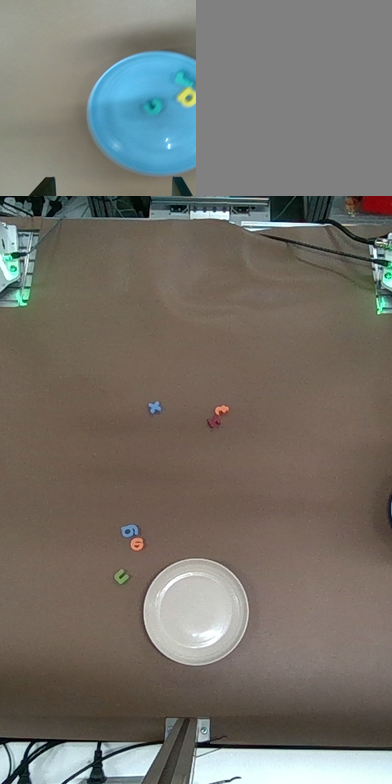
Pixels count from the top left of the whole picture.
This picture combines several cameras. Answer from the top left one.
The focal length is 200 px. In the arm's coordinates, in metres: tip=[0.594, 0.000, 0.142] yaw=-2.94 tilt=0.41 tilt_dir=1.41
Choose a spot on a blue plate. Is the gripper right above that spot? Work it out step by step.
Blue plate: pixel (125, 135)
Going straight down, the gripper lands at: (134, 103)
Offset right in the picture ≈ -0.014 m
Offset up in the picture ≈ -0.054 m
Picture right, in the arm's axes = (cos(yaw), sin(yaw)) = (cos(-2.94), sin(-2.94)) = (-0.980, -0.200)
Picture up, in the arm's axes = (-sin(yaw), cos(yaw)) = (0.200, -0.980)
Move = offset right · picture right + offset up · picture up = -0.014 · (-0.980, -0.200) + (-0.054) · (0.200, -0.980) = (0.003, 0.056) m
Target = tip + move = (0.594, 0.000) + (0.003, 0.056) = (0.597, 0.056) m
Length of the move = √(0.003² + 0.056²) = 0.056 m
Lined up (within 0.02 m)? 0.056 ≥ 0.02, so no
